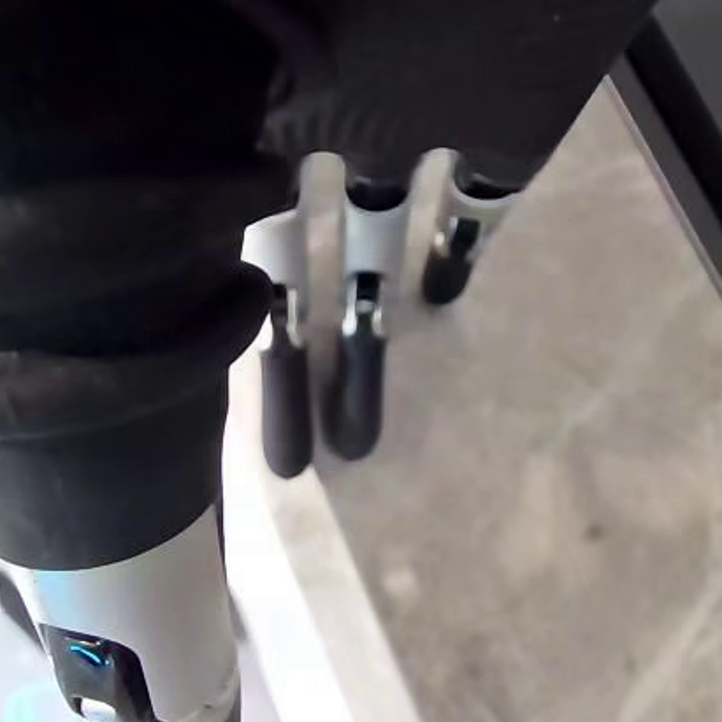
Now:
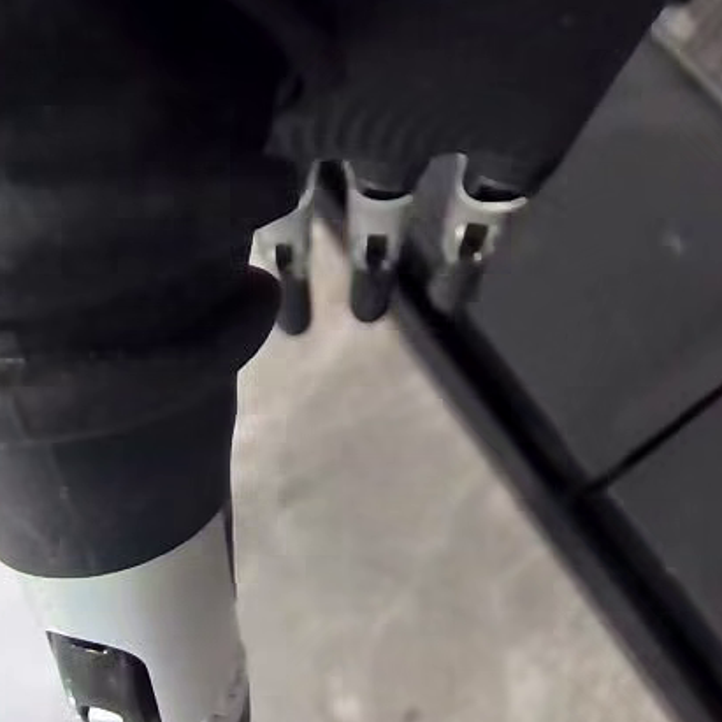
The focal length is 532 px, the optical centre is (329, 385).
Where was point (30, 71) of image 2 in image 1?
on the gripper
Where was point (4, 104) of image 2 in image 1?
on the gripper
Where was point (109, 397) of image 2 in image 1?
on the gripper
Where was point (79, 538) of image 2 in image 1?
on the gripper
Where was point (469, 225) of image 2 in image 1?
on the gripper
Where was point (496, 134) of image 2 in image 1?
on the gripper
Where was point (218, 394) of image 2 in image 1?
on the gripper
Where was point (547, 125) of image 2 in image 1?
on the gripper
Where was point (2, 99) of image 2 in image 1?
on the gripper
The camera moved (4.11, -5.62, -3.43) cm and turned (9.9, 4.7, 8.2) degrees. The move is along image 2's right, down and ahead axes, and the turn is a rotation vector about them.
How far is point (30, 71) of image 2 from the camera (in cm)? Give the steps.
Match in image 1: it moves with the camera, so can't triangulate
Depth ≈ 3.8 cm
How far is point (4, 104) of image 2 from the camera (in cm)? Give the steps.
Match in image 1: it moves with the camera, so can't triangulate
Depth ≈ 3.8 cm
